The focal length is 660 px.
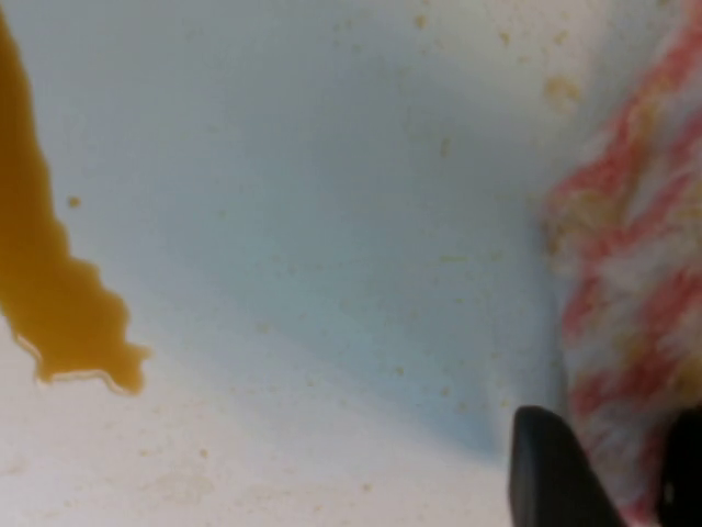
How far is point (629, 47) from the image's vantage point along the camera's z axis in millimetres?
139

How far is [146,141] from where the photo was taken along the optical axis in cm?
14.7

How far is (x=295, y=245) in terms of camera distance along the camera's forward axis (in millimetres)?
147

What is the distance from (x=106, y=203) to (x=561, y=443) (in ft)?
0.35

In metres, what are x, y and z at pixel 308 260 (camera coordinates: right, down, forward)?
(-0.007, -0.002, 0.147)

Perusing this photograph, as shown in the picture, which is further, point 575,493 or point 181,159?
point 181,159

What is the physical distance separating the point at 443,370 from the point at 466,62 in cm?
6.7

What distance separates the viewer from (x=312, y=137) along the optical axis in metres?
0.14

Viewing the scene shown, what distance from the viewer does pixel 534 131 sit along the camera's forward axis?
0.465 ft

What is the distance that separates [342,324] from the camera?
0.15m

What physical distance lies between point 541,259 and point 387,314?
0.115 feet

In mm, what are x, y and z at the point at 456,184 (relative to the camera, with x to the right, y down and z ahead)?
(25, -19, 144)

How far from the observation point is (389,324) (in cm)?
14.7

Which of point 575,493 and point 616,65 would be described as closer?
point 575,493

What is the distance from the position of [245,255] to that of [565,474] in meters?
0.08

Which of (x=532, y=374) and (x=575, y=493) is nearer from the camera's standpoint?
(x=575, y=493)

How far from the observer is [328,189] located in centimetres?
14.5

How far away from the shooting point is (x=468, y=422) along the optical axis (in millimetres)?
148

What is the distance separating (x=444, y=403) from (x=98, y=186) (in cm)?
9.1

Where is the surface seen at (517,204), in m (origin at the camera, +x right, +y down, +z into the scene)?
(0.038, -0.014, 0.143)

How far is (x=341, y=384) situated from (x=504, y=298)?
0.04 meters
